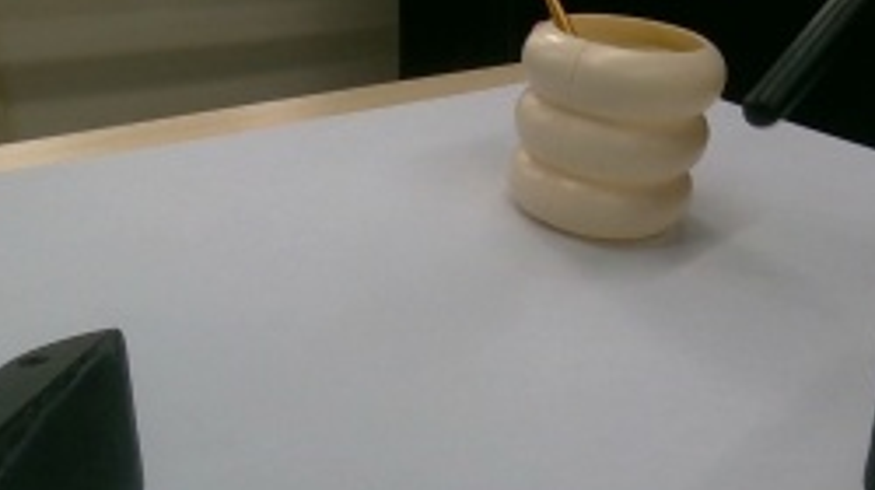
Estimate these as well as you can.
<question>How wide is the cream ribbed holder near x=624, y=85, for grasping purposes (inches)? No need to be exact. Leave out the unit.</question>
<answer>4</answer>
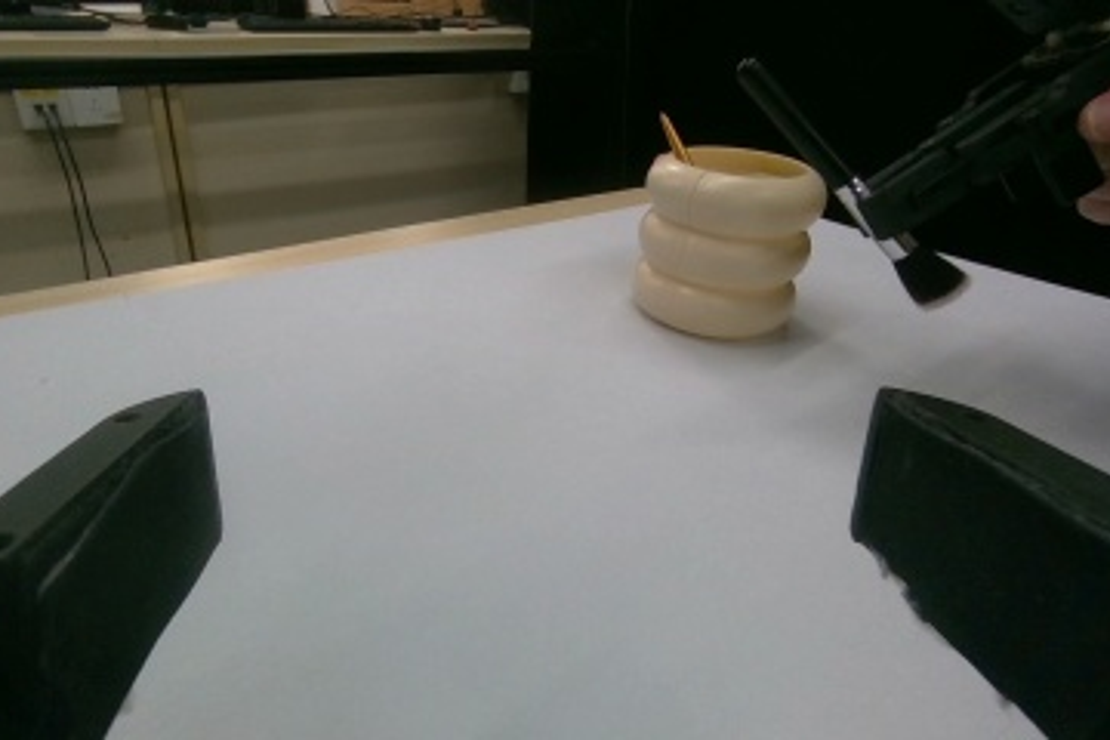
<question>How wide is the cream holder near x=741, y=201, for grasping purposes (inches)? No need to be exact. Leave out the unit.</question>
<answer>4</answer>
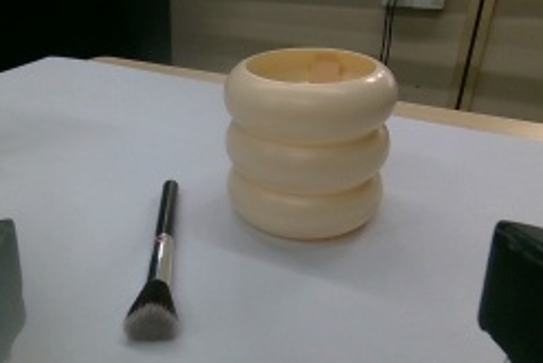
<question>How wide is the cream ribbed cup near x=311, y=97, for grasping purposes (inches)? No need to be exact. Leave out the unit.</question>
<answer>4</answer>
